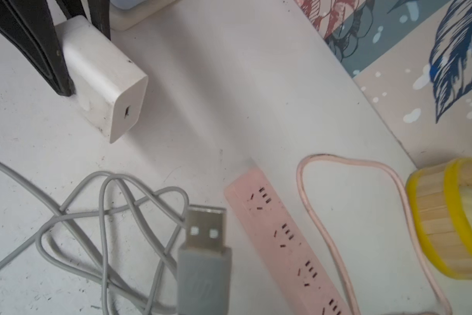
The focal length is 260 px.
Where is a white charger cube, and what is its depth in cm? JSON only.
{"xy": [108, 78], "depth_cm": 15.3}
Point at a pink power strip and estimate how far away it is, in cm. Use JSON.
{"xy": [318, 305], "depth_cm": 25.9}
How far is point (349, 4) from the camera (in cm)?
46.2
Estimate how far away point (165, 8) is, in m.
0.35
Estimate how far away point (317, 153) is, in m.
0.37
